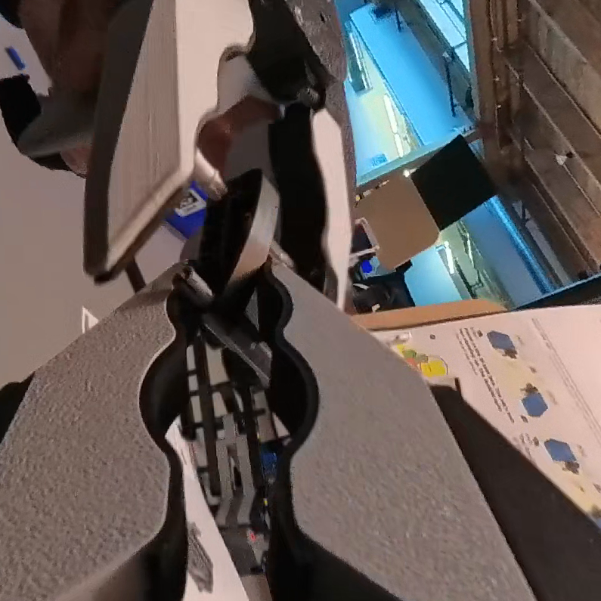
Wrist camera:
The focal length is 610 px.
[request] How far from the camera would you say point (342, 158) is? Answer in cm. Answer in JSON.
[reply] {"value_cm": 21.2}
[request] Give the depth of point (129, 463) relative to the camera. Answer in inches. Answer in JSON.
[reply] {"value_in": 3.0}
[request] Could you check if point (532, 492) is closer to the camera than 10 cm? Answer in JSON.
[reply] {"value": true}
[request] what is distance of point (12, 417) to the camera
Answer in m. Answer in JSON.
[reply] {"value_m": 0.082}
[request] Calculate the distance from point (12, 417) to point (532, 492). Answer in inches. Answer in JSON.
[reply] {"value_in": 2.8}
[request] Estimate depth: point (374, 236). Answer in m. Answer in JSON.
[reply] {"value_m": 2.365}
